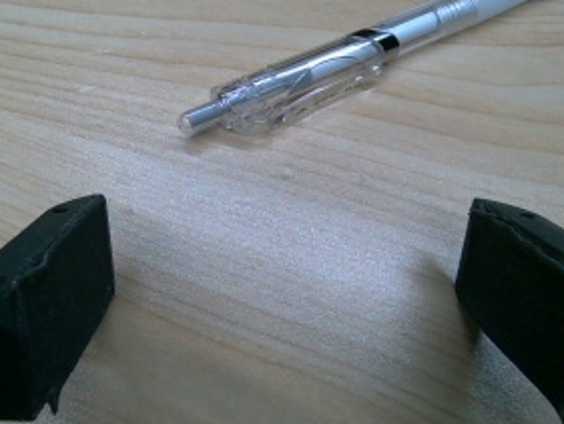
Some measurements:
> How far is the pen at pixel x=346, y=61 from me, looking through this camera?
12.1 cm
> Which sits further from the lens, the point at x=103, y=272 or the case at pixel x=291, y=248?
not in this picture
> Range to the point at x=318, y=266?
10.3 cm
